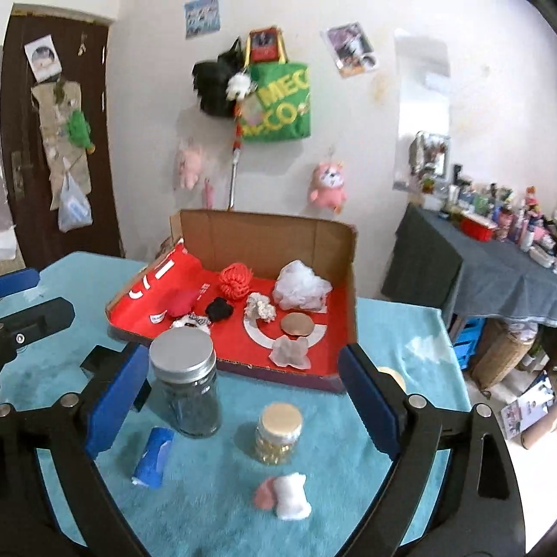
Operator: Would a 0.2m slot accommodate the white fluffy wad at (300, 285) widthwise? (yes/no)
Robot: Yes
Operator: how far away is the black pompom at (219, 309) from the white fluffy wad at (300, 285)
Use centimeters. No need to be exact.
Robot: 14cm
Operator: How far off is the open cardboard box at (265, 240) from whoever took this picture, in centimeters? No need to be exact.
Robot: 51cm
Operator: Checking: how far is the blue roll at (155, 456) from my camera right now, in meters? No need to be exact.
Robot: 0.22m
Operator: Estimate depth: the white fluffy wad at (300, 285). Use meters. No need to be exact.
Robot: 0.43m
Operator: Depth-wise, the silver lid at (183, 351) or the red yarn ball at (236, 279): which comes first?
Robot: The silver lid
